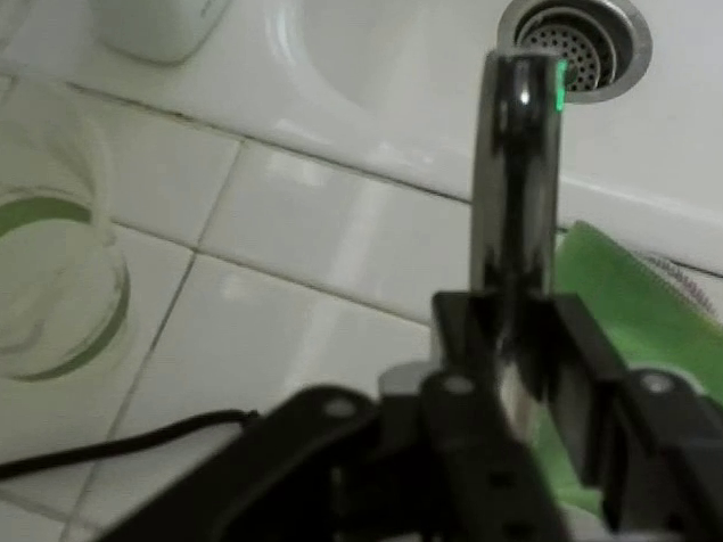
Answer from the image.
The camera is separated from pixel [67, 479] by 31.0 centimeters.
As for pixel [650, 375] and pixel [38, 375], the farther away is pixel [38, 375].
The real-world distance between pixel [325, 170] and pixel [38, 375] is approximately 14.2 centimeters.
